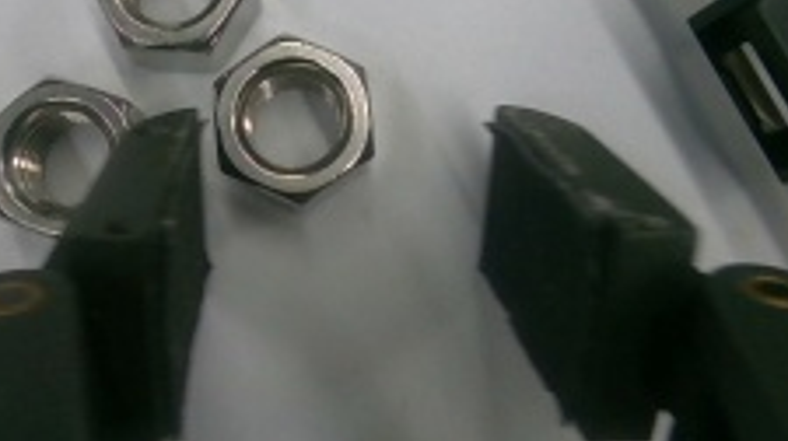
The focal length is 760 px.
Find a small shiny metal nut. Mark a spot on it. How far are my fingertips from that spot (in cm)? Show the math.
Where the fingertips would meet: at (353, 236), depth ≈ 11.2 cm
Small shiny metal nut: at (61, 106), depth ≈ 10.3 cm
Forward = object depth - fingertip depth = 10.3 - 11.2 = -0.9 cm
Right of the fingertips ≈ -4.0 cm
Down from the fingertips ≈ -1.8 cm
Straight-line distance = √(forward² + right² + down²) = √((-0.9)² + (-4.0)² + (-1.8)²) = 4.5 cm
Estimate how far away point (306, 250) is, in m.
0.110
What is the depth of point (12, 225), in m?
0.110
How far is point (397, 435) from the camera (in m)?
0.108
